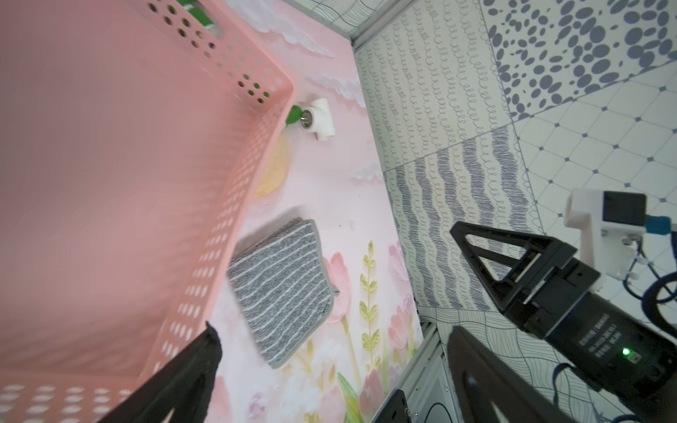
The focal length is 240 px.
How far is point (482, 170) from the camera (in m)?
0.491
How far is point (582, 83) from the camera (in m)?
0.371
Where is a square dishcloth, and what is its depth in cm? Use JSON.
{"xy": [283, 289], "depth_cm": 30.9}
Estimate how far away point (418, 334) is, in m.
0.535
